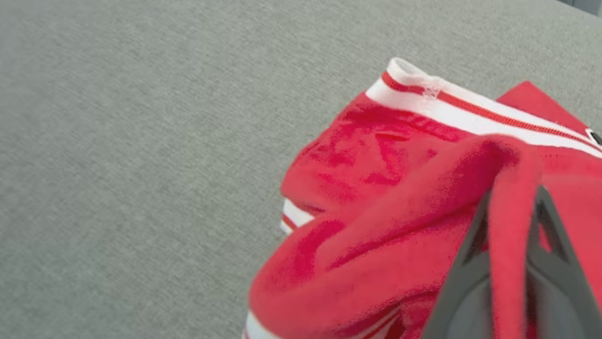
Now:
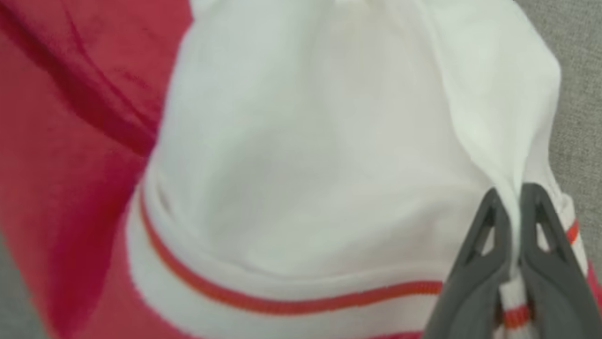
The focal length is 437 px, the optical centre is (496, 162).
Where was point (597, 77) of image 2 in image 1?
out of view
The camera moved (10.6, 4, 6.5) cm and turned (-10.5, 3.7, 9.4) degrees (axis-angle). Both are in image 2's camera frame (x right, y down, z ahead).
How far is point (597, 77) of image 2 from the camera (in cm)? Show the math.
Same point in image 1: out of view, so can't triangulate
Depth ≈ 18.6 cm
